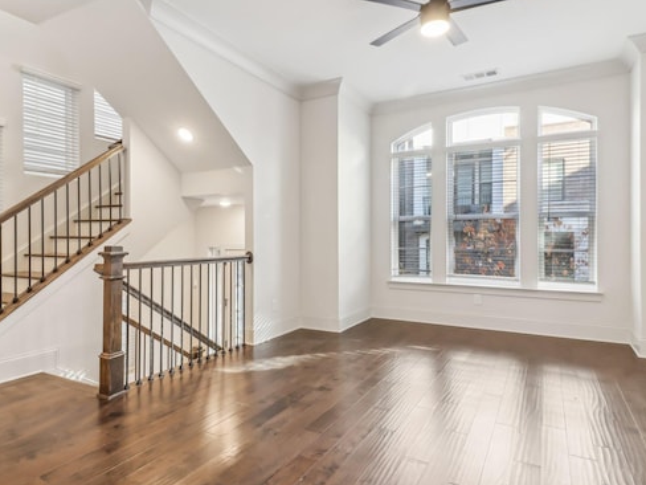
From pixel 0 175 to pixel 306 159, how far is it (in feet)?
11.2

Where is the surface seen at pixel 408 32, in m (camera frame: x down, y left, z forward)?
(-1.97, -0.81, 3.84)

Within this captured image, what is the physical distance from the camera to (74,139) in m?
5.25

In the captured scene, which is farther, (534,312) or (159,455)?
(534,312)

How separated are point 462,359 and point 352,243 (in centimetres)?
216

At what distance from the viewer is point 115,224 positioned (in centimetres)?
443

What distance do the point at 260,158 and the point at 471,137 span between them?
2827mm

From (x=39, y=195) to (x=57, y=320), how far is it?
1155 mm

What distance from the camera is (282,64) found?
4.57 meters

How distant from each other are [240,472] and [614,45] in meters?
5.02

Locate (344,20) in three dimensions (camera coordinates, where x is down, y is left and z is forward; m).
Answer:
(-1.96, -0.20, 3.63)

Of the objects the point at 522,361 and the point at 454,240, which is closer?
the point at 522,361

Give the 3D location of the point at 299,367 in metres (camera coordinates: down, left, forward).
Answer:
(1.15, 0.21, 3.71)

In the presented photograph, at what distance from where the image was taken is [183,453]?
2.21 m

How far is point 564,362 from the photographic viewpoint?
3.77 metres

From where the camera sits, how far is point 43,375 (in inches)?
139

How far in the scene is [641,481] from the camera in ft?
6.23

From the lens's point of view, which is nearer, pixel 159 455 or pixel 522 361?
pixel 159 455

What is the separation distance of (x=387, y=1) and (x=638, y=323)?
3.88m

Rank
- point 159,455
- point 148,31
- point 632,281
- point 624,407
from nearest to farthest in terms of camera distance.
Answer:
point 159,455 < point 624,407 < point 148,31 < point 632,281

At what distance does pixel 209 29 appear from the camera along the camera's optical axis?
12.6ft

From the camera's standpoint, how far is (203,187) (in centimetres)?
498

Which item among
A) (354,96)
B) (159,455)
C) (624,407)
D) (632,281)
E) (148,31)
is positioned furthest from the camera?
(354,96)
